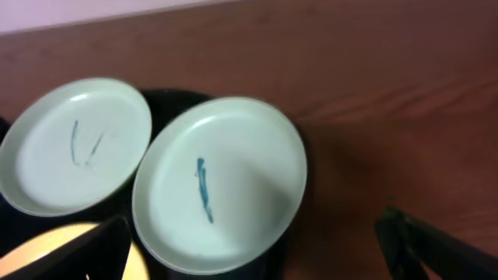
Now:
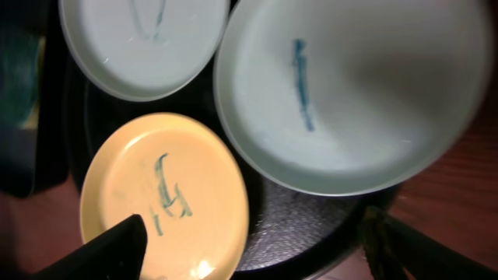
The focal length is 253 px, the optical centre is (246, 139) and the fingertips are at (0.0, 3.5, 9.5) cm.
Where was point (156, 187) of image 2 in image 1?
out of view
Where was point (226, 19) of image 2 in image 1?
[147, 146]
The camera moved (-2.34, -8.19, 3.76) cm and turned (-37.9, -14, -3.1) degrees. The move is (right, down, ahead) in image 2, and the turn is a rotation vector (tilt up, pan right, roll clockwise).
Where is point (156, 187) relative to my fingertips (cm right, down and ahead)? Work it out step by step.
In image 1: out of view, so can't triangulate
Estimated depth ≈ 25.8 cm
Right of the camera = (x − centre x) × depth ÷ focal length = (156 − 246) × 25.8 ÷ 253 = -9.2 cm
Down from the camera = (y − centre y) × depth ÷ focal length = (187 − 139) × 25.8 ÷ 253 = 4.9 cm
Offset = (right, down, depth) − fingertips = (-9.2, 4.9, 25.8) − (0.0, 3.5, 9.5) = (-9.2, 1.4, 16.3) cm
Would closing now pinch that exact spot? no
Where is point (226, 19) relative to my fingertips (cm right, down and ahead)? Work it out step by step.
In image 1: (147, 146)
Lens distortion: small
Corrected for the turn = (147, 146) rotated by (37.9, 14, 3.1) degrees = (206, -46)
Disparity in y = -46 − 19 = -65 px
Pixels from centre = -46 − 139 = -185 px
Depth = (focal length × move down − pixels from centre × move ahead) ÷ disparity = (253 × (-8.19) − (-185) × 3.76) ÷ (-65) = (-2072.07 − (-695.6)) ÷ (-65) = -1376.47 ÷ (-65) = 21.2 cm
Right of the camera = (x − centre x) × depth ÷ focal length = (226 − 246) × 21.2 ÷ 253 = -1.7 cm
Down from the camera = (y − centre y) × depth ÷ focal length = (19 − 139) × 21.2 ÷ 253 = -10.1 cm
Offset = (right, down, depth) − fingertips = (-1.7, -10.1, 21.2) − (0.0, 3.5, 9.5) = (-1.7, -13.6, 11.7) cm
Would closing now pinch that exact spot? no
